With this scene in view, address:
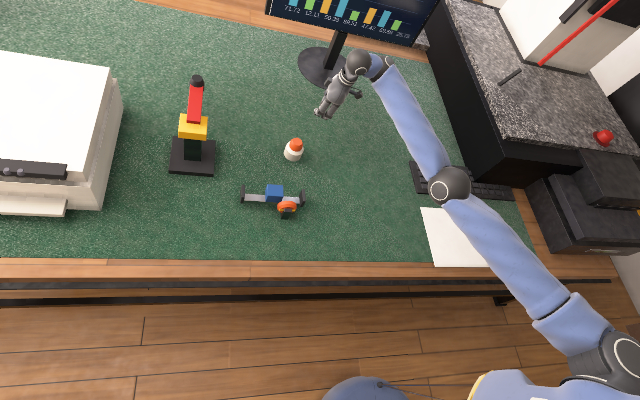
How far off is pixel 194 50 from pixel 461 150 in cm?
141.3

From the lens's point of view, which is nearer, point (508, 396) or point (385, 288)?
point (508, 396)

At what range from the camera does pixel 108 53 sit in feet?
4.904

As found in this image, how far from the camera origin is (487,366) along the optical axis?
2170mm

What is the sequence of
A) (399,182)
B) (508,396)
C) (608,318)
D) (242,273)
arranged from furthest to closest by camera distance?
(608,318) → (399,182) → (242,273) → (508,396)

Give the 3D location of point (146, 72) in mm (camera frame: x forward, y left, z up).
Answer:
(1507, 734, 540)

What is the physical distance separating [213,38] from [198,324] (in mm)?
1416

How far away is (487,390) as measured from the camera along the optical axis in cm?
96.8

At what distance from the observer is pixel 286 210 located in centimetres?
132.1

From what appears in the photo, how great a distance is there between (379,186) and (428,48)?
3.802 feet

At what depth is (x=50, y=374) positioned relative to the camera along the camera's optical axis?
1.528 metres

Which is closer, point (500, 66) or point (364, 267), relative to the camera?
point (364, 267)

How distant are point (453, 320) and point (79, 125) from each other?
219.5 centimetres

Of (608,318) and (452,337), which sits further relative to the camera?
(608,318)

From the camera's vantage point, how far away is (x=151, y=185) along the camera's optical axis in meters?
1.275

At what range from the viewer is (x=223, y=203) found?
52.24 inches

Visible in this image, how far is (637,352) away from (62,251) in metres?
1.535

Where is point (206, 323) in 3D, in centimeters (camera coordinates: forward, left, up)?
(180.9, 57.7, -62.7)

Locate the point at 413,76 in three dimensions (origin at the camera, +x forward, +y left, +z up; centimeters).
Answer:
(207.8, -54.6, 72.1)

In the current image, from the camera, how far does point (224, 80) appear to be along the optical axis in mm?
1619

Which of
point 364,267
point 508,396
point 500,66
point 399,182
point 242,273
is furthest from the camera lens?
point 500,66

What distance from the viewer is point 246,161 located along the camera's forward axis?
144.6 centimetres

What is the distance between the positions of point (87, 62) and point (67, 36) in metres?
0.161
